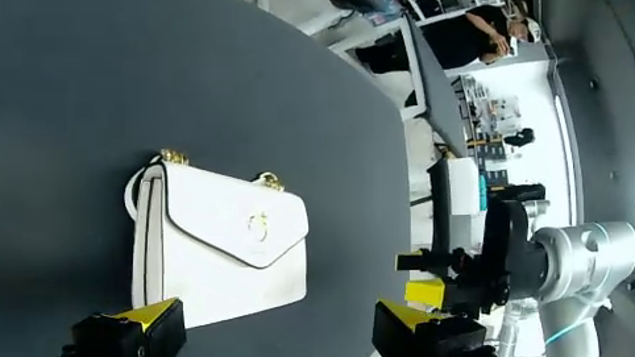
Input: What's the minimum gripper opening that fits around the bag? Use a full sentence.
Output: The estimated width of the bag is 131 mm.
